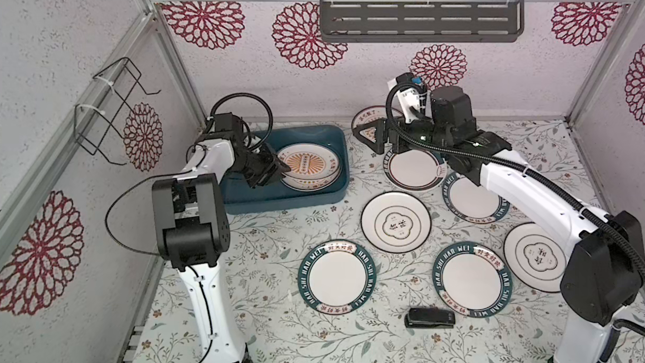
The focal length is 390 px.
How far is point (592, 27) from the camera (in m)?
1.053
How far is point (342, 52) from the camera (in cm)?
110.8
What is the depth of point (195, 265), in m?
0.601
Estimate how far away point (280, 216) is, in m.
1.022
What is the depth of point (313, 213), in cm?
102.6
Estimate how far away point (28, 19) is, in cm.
63.9
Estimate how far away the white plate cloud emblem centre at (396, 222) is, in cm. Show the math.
Edge pixels: (359, 222), (433, 222)
Actual size ≈ 18.6 cm
Size in pixels = 433 − 359 = 74 px
Distance = focal length × actual size ÷ size in pixels = 390 × 18.6 ÷ 74 = 98.0 cm
